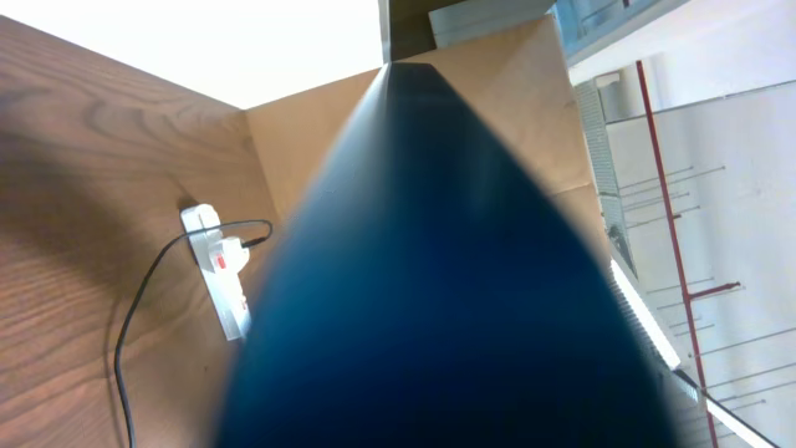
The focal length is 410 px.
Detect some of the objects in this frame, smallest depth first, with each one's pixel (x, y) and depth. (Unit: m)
- white power plug: [228, 254], 0.564 m
- white power strip: [225, 289], 0.588 m

